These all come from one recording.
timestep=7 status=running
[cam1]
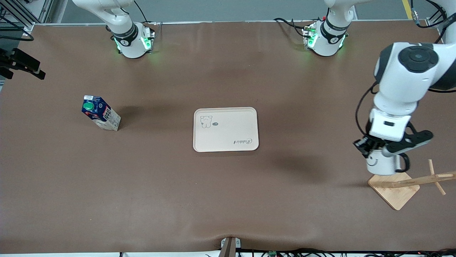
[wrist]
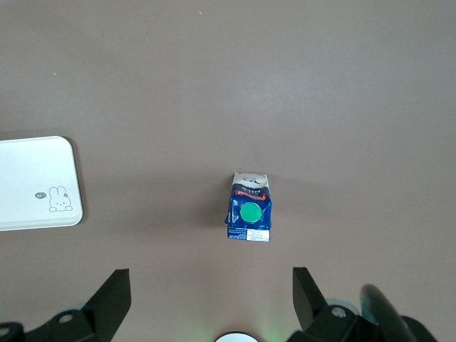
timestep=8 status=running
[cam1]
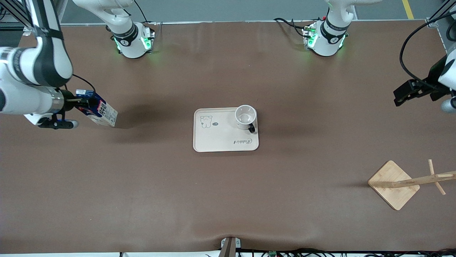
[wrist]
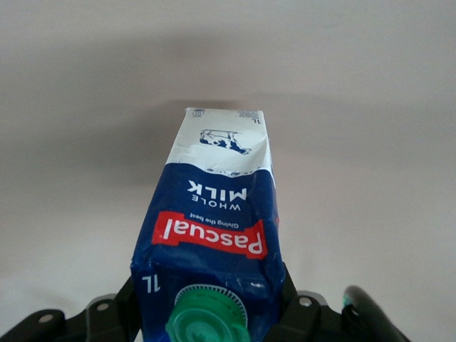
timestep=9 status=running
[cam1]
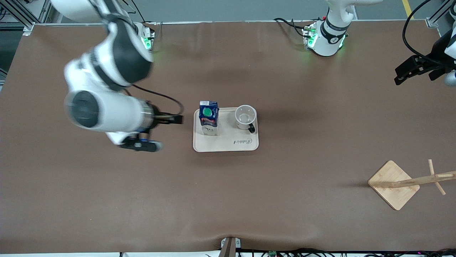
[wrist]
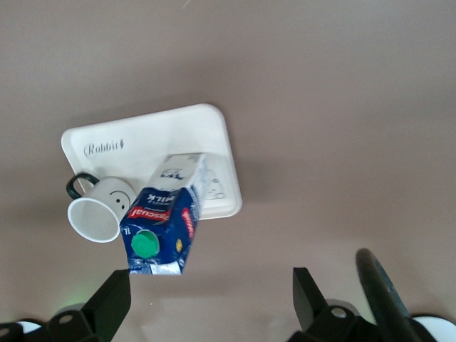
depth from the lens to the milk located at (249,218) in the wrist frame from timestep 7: 17.7 inches
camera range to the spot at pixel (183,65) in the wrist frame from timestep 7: 24.2 inches
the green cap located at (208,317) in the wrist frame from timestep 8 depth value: 4.2 inches
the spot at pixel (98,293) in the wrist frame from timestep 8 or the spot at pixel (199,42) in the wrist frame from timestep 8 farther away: The spot at pixel (98,293) in the wrist frame from timestep 8
